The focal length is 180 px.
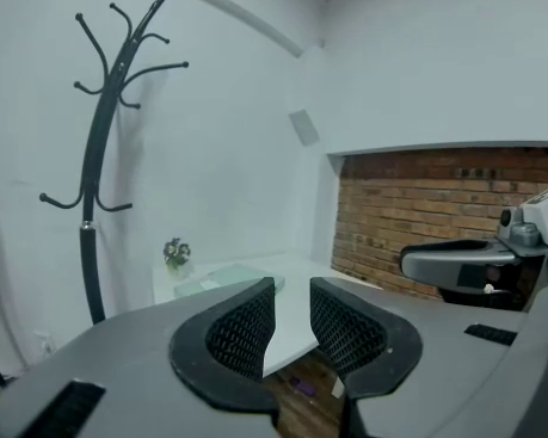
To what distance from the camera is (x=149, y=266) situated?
27.84 inches

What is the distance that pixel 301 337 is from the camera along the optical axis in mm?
454

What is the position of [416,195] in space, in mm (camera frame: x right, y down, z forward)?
(735, -103, 774)

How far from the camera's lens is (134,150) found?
1.953 ft

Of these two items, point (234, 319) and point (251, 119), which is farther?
point (251, 119)

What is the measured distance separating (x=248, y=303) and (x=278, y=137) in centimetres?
105.0

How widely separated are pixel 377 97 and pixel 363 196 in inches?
23.15

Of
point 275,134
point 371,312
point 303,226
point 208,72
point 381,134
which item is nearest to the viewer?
point 371,312

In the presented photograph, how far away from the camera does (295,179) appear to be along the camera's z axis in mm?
1127

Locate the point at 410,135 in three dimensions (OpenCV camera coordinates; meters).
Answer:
(0.646, -0.380, 0.661)

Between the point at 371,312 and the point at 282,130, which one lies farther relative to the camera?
the point at 282,130

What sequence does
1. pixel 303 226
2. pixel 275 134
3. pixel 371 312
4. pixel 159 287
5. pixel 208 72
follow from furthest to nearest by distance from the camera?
1. pixel 303 226
2. pixel 275 134
3. pixel 208 72
4. pixel 159 287
5. pixel 371 312

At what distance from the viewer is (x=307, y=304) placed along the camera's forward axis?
2.004 ft

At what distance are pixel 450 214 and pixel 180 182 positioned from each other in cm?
125.7

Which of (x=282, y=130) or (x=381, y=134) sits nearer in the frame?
(x=381, y=134)

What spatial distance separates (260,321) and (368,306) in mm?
59

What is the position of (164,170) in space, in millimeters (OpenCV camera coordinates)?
(-463, -191, 683)

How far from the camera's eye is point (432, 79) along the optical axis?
51.5 centimetres

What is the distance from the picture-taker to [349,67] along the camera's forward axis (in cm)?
85.2

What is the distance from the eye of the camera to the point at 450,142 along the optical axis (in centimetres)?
52.7

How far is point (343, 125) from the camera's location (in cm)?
93.1

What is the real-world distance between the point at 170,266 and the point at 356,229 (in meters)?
0.997

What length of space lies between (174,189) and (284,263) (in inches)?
25.95
